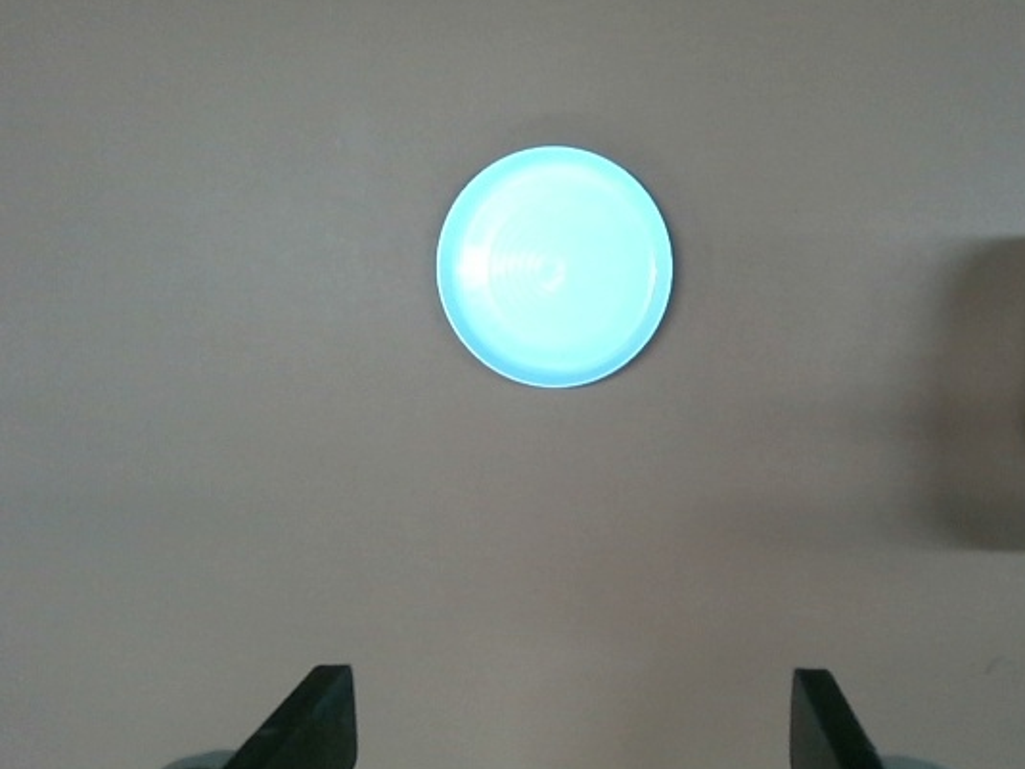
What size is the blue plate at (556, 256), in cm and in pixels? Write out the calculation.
Real size ~ 18.3 cm
Edges: (554, 148), (554, 386)
Apparent size = 386 - 148 = 238 px
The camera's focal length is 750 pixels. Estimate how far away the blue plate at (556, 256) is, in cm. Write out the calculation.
Distance = focal length * real size / apparent size = 750 * 18.3 / 238 = 57.7 cm
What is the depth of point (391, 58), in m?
0.58
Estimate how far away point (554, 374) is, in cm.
59.7
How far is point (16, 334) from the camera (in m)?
0.61
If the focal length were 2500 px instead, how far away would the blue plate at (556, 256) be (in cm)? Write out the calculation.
Distance = focal length * real size / apparent size = 2500 * 18.3 / 238 = 192.2 cm
